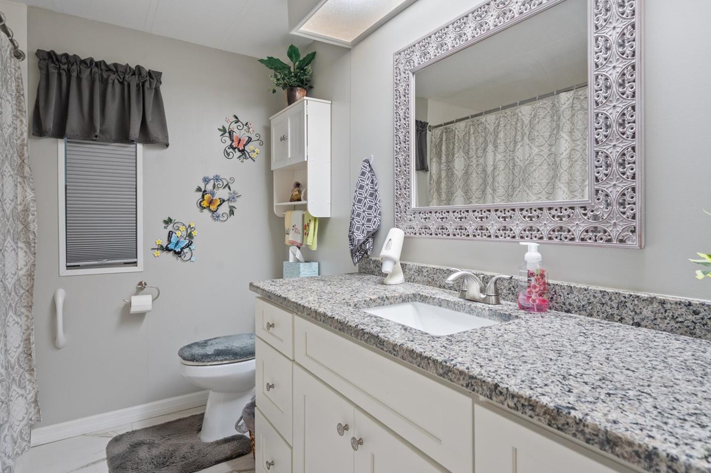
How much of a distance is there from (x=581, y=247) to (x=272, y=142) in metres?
1.99

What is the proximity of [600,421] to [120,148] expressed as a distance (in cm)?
266

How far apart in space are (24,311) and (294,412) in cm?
169

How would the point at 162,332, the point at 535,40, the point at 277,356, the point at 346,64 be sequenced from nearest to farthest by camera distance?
1. the point at 535,40
2. the point at 277,356
3. the point at 346,64
4. the point at 162,332

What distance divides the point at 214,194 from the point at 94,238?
2.34 ft

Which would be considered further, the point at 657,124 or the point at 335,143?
the point at 335,143

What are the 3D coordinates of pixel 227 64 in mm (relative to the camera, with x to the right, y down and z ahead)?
(-857, -1163, 2702)

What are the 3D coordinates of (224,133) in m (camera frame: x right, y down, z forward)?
(-0.87, -0.69, 2.70)

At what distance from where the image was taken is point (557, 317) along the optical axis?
102cm

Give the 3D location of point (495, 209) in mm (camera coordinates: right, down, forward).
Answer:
(456, -88, 1294)

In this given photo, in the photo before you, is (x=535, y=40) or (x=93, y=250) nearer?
(x=535, y=40)

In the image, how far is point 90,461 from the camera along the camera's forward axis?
2085 millimetres

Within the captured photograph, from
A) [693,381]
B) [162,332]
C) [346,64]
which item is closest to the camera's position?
[693,381]

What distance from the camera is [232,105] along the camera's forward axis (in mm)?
2724

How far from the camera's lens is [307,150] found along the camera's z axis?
219 cm

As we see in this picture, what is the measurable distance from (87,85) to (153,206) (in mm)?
743

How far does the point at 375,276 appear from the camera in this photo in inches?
72.5

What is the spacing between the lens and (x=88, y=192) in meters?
2.34

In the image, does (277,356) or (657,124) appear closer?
(657,124)

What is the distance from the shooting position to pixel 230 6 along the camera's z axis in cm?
213

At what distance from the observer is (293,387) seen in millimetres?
1335

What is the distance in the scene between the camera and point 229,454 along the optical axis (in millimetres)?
2108

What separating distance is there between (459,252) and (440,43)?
2.57ft
